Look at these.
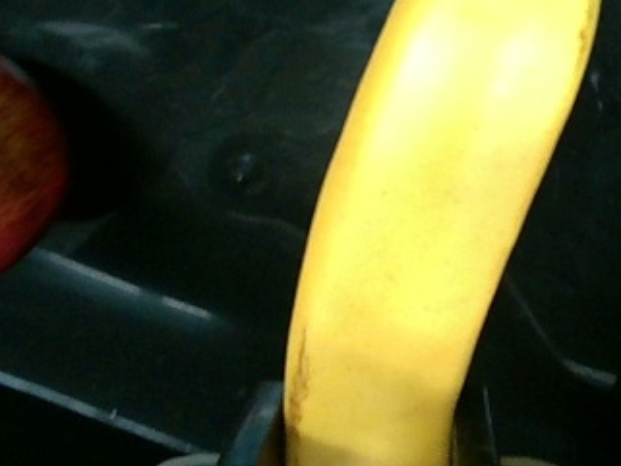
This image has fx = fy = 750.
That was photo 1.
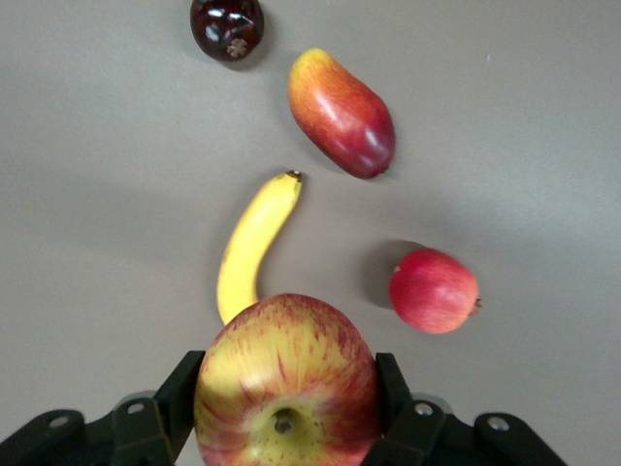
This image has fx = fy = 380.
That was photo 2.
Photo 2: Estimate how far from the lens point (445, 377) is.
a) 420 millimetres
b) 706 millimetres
a)
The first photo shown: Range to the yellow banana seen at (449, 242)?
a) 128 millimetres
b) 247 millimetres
a)
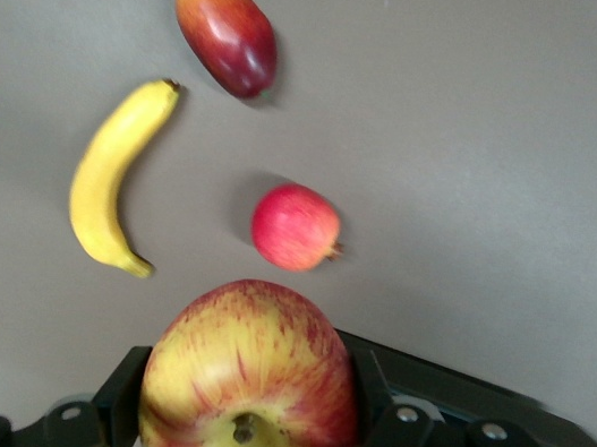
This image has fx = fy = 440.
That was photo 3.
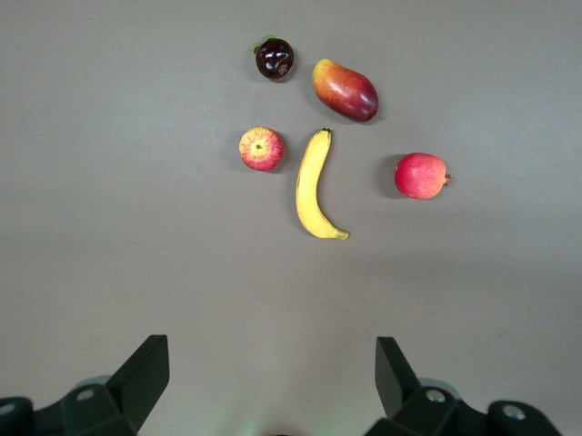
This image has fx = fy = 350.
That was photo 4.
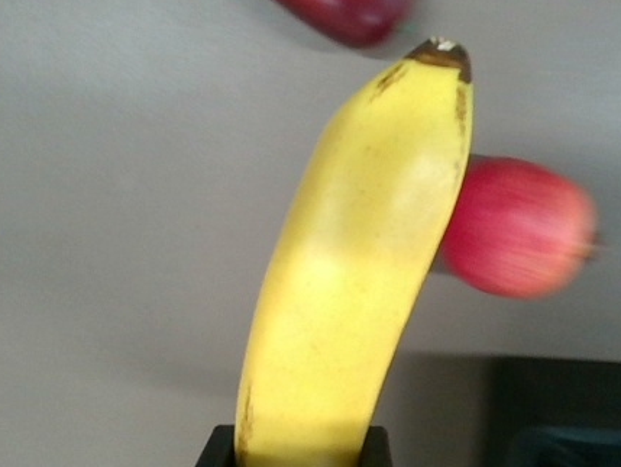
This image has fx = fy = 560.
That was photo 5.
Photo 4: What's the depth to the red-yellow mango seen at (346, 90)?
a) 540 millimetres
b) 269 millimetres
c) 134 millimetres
a)
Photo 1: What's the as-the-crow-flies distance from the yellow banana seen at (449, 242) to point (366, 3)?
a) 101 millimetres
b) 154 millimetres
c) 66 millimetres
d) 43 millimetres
a)
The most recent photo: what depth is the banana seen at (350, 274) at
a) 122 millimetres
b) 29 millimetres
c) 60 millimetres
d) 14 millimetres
a)
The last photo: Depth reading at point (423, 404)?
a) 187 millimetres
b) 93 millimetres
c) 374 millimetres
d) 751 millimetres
c)
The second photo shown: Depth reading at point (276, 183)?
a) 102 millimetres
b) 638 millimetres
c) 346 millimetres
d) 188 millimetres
c)
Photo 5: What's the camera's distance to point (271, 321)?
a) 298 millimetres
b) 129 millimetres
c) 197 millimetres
b)
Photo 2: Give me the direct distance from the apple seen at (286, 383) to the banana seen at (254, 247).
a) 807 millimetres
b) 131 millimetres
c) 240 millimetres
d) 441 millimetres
c)
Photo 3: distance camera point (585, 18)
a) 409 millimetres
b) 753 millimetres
a)
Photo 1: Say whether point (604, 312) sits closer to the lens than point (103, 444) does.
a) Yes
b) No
a)
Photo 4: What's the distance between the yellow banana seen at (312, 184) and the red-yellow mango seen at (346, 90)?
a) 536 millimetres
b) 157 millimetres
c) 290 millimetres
b)
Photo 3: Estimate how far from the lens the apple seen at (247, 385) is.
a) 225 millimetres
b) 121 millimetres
b)
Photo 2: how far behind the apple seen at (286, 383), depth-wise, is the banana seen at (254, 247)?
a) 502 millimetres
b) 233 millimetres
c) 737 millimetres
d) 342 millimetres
b)
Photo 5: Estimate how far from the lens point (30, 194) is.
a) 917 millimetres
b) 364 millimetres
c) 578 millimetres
b)
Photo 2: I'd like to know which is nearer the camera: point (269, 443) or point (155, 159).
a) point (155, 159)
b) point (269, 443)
b)
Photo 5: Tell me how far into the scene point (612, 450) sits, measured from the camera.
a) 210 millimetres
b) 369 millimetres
b)
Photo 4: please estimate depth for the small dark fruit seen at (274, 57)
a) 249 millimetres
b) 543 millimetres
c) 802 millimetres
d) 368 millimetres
b)
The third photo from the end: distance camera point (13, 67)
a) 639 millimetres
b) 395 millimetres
b)
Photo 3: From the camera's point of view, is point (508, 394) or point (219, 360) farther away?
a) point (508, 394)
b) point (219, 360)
a)
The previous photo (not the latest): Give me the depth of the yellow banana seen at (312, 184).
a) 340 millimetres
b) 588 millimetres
b)
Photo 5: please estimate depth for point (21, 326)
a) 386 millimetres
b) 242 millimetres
a)
